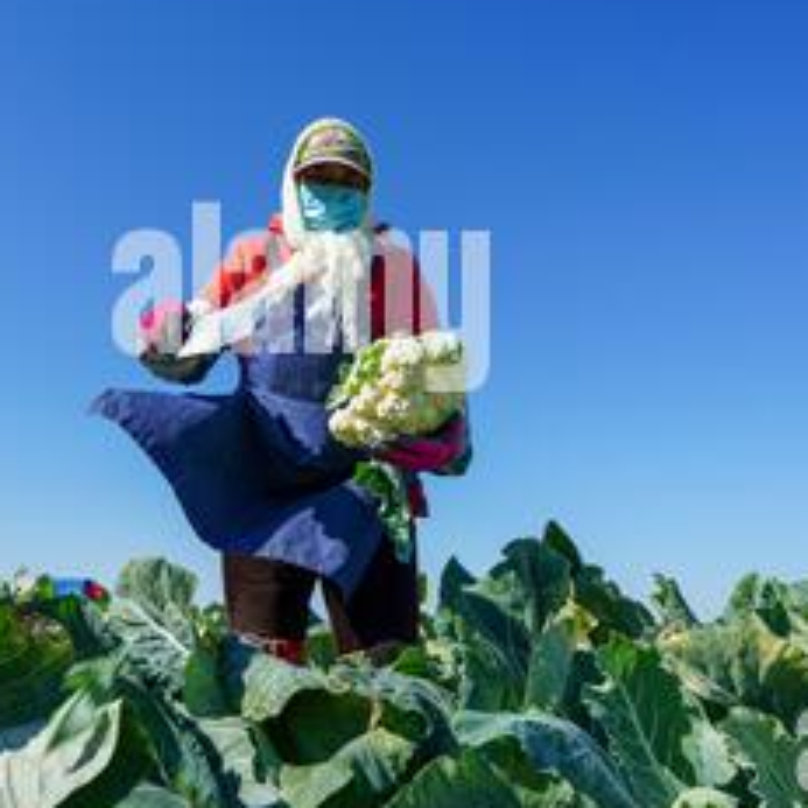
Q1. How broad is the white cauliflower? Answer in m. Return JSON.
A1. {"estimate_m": 0.21}

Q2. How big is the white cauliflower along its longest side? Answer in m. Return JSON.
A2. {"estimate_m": 0.31}

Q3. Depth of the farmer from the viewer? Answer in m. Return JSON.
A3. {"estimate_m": 3.48}

